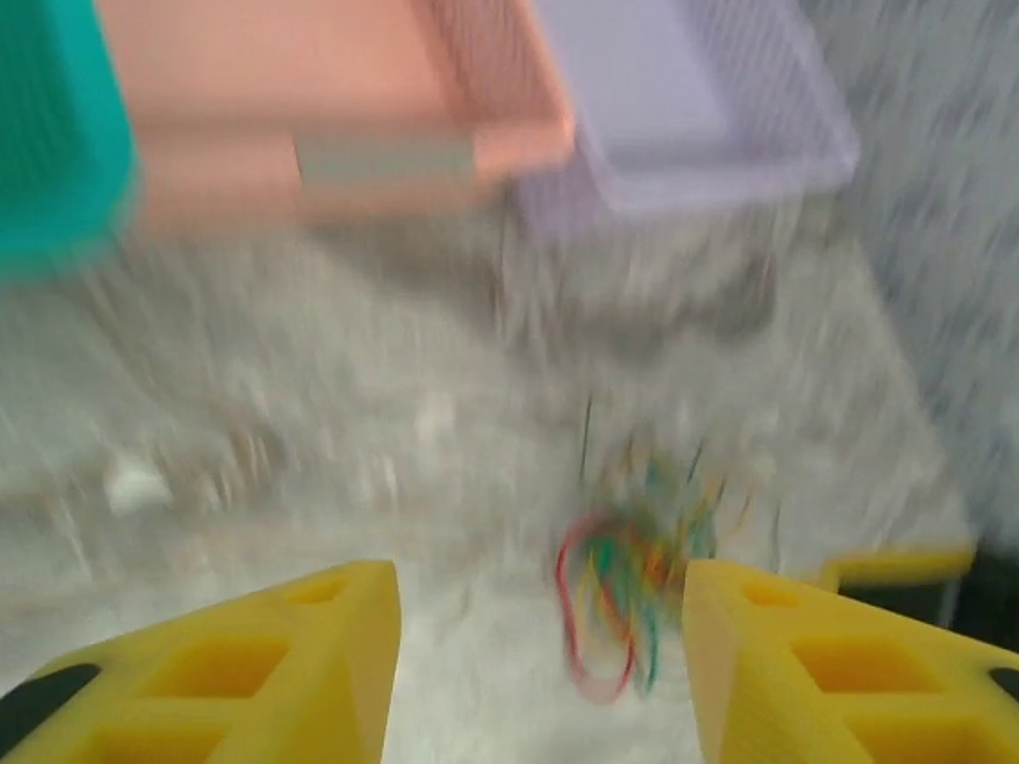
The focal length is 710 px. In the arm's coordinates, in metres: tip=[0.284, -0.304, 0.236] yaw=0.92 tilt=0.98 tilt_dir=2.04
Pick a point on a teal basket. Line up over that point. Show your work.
Teal basket: pixel (42, 149)
Where the gripper would land: (219, 617)
Offset right in the image: about -0.090 m
Offset up in the image: about 0.136 m
Image right, in the arm's axes = (cos(yaw), sin(yaw)) = (cos(0.92), sin(0.92)) = (0.606, 0.796)
Image up, in the arm's axes = (-sin(yaw), cos(yaw)) = (-0.796, 0.606)
Move = offset right * image right + offset up * image up = -0.090 * (0.606, 0.796) + 0.136 * (-0.796, 0.606) = (-0.163, 0.011) m
New position = tip + move = (0.284, -0.304) + (-0.163, 0.011) = (0.121, -0.293) m
Distance to move = sqrt((-0.163)^2 + 0.011^2) = 0.163 m
Already lined up (within 0.02 m)? 0.163 >= 0.02, so no
